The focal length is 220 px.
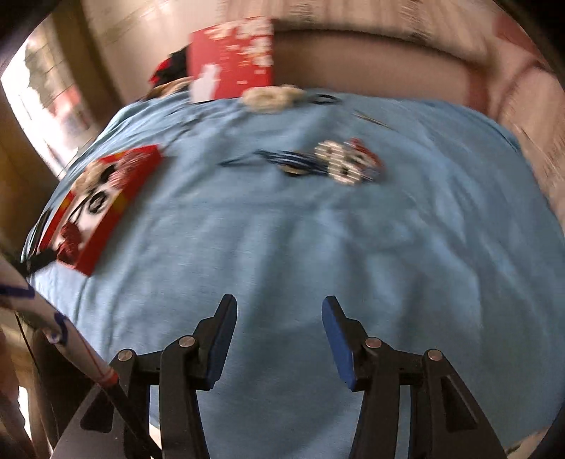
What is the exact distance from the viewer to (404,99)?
15.79 inches

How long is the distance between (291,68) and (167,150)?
38.9 cm

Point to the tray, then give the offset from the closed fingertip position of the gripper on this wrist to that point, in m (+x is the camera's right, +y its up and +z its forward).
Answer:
(117, 205), offset (-0.247, 0.094, 0.129)

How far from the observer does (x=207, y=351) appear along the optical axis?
0.072 meters

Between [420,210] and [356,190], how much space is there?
0.271 ft

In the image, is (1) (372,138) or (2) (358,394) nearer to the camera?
(2) (358,394)

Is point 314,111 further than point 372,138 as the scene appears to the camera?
Yes

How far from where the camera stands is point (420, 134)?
28.2cm

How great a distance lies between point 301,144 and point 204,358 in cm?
28.9

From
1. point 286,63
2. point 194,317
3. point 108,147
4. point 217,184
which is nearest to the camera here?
point 194,317

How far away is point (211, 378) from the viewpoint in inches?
2.56

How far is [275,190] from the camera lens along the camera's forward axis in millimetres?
256

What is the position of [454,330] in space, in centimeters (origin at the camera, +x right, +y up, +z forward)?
(15.6, -7.8, 13.4)

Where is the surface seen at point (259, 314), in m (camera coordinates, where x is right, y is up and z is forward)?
(-0.017, -0.060, 0.175)

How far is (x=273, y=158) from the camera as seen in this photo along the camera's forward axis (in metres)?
0.268

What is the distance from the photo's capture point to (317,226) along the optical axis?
220mm

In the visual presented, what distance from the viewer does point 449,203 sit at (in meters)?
0.207

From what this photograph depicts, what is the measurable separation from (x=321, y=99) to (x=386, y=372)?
48.6cm
